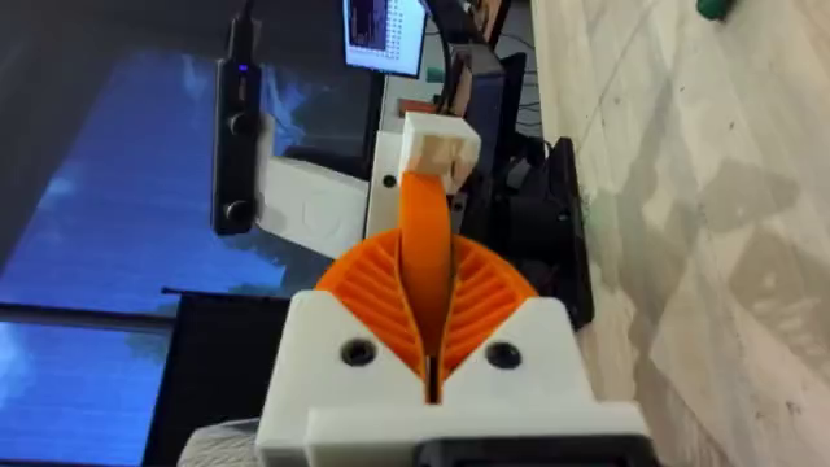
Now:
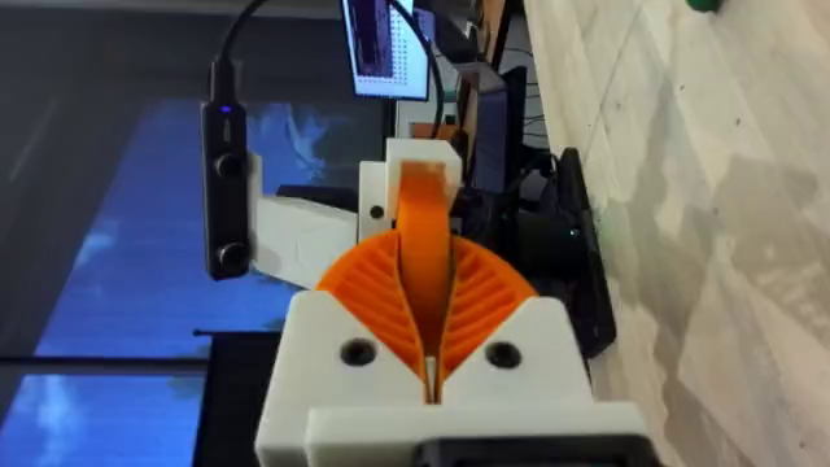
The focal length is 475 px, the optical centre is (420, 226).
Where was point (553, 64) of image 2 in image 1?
[554, 54]
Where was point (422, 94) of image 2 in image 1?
[413, 70]
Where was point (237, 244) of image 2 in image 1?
[244, 202]
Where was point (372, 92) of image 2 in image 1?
[363, 64]
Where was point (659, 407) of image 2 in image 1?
[629, 383]
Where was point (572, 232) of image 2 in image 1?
[560, 217]
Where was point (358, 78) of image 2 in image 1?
[350, 48]
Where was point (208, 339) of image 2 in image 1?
[176, 297]
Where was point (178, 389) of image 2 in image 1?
[140, 346]
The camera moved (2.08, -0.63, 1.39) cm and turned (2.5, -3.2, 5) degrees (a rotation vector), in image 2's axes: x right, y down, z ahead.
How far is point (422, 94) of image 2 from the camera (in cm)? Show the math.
Same point in image 1: (413, 70)
Lens distortion: small
Without the rotation = (413, 70) rotated by (-2.5, 3.2, -5) degrees = (427, 93)
Parallax in x = 427 − 422 = 5 px, too small to triangulate
Depth by eye ≈ 209.2 cm
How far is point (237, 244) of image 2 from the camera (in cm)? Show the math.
Same point in image 1: (244, 202)
Lens distortion: small
Without the rotation = (244, 202) rotated by (-2.5, 3.2, -5) degrees = (273, 237)
Parallax in x = 273 − 237 = 36 px
Pixels from centre = 273 − 420 = -147 px
Depth = (focal length × move right − pixels from centre × move ahead) / parallax = (475 × 2.08 − (-147) × 1.39) / 36 = (988 − (-204.33)) / 36 = 1192.33 / 36 = 33.1 cm
